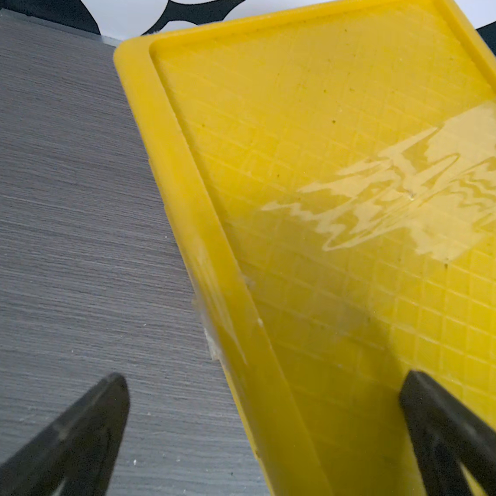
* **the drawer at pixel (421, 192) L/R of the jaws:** Right.
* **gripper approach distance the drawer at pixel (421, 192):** 4.9cm.
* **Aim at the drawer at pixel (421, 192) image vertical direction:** Up.
